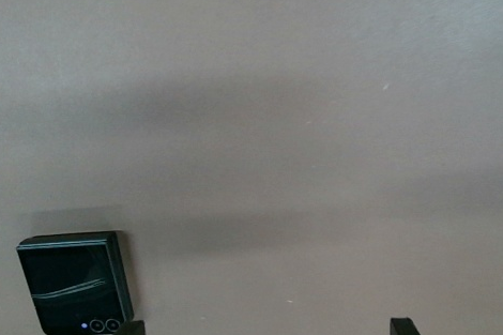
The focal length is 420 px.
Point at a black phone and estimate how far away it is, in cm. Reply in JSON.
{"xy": [75, 276], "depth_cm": 31.3}
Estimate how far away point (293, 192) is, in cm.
30.4
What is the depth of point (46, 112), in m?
0.293
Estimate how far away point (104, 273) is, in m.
0.312
